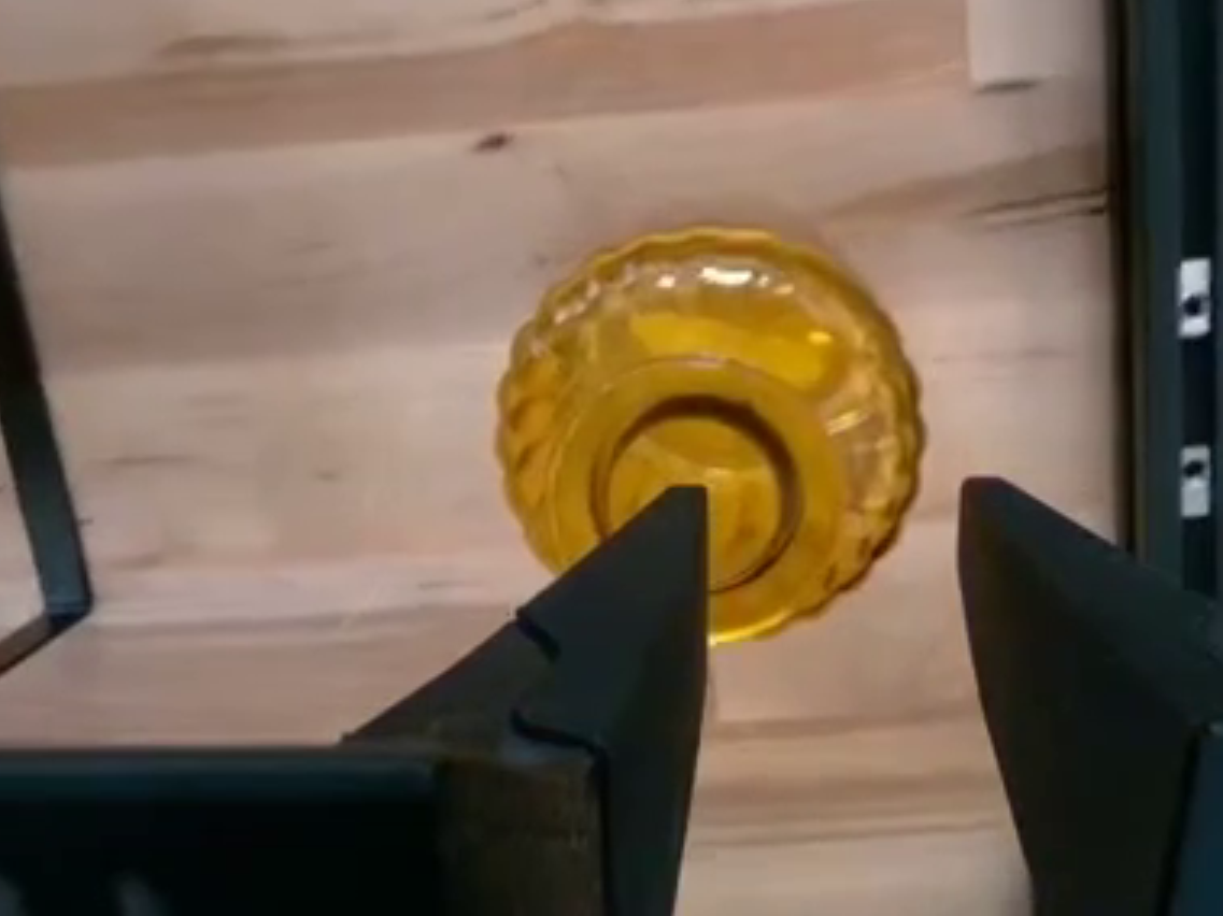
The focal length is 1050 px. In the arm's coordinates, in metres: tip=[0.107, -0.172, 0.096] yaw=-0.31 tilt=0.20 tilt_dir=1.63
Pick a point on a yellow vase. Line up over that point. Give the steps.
Yellow vase: pixel (769, 414)
Going straight down, the gripper lands at: (834, 458)
Error right in the picture ~ -0.008 m
Error up in the picture ~ 0.006 m
Picture right, in the arm's axes = (cos(yaw), sin(yaw)) = (cos(-0.31), sin(-0.31)) = (0.952, -0.305)
Picture up, in the arm's axes = (-sin(yaw), cos(yaw)) = (0.305, 0.952)
Move = error right * picture right + error up * picture up = -0.008 * (0.952, -0.305) + 0.006 * (0.305, 0.952) = (-0.006, 0.008) m
Target = tip + move = (0.107, -0.172) + (-0.006, 0.008) = (0.101, -0.164) m
Distance to move = sqrt((-0.006)**2 + 0.008**2) = 0.010 m
Lined up already (within 0.02 m)? 0.010 < 0.02, so yes
